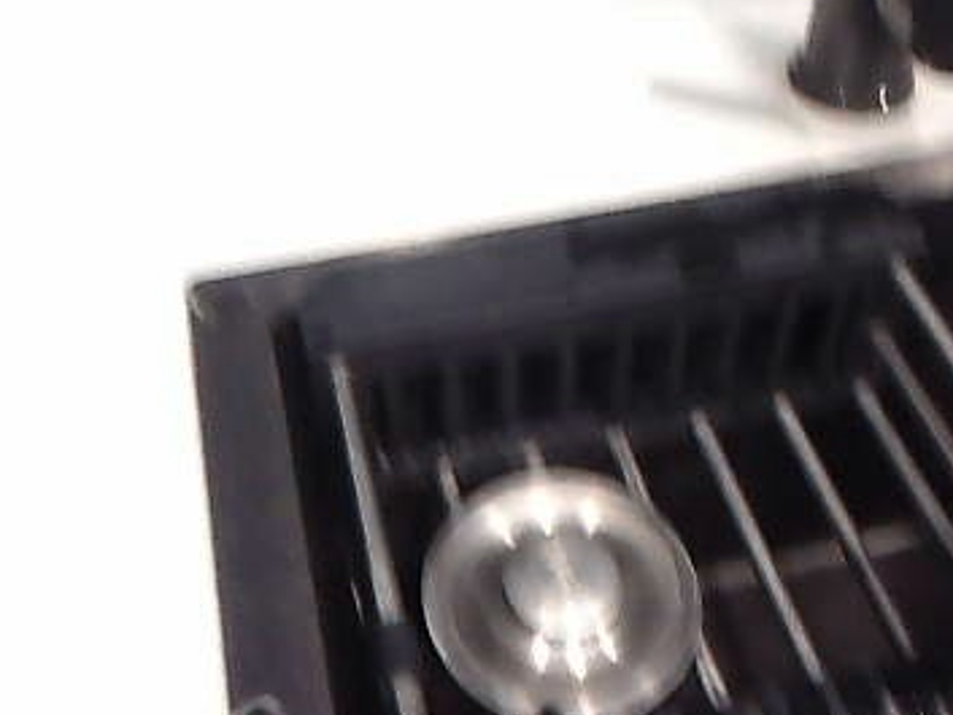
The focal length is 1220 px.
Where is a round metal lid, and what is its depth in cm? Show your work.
Position in the image: (560, 584)
Endpoints: (463, 505), (658, 699)
Span in the image = √((658 − 463)² + (699 − 505)²) = 275 px
Real span ≈ 8.7 cm
Depth = focal length × real span / span in the image = 1220 × 8.7 / 275 = 38.6 cm
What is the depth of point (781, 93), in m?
0.478
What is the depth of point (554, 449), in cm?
43.4
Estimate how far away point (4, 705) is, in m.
0.296
